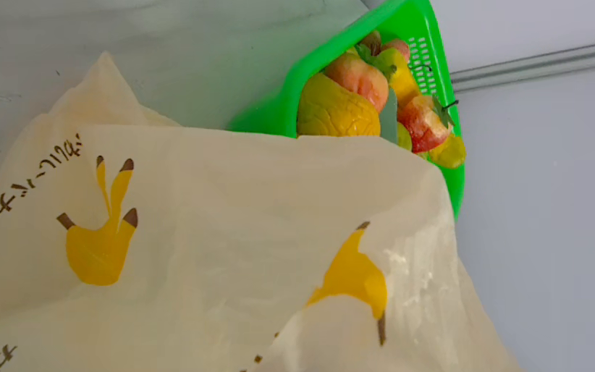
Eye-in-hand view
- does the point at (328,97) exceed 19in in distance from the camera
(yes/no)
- no
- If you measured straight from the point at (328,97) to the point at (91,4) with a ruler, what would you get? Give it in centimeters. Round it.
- Just about 18cm.
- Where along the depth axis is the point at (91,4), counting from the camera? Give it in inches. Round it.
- It's about 12in away.
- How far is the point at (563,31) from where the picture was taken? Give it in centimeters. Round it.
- The point at (563,31) sits about 74cm away.
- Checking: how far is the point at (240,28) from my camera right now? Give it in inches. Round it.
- I'd estimate 17in.
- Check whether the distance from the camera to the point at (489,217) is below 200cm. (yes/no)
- yes
